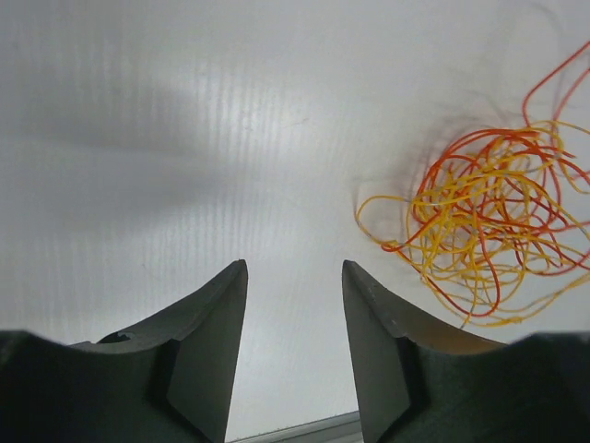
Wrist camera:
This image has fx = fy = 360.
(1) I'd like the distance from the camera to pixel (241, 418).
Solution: 25 centimeters
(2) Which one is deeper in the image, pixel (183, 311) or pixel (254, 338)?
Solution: Pixel (254, 338)
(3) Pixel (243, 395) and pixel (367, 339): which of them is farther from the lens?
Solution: Pixel (243, 395)
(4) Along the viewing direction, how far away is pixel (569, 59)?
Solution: 23 centimeters
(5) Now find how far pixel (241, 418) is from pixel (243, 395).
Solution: 2 centimeters
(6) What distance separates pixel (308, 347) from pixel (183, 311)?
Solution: 17 centimeters
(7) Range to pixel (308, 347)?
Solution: 25 centimeters
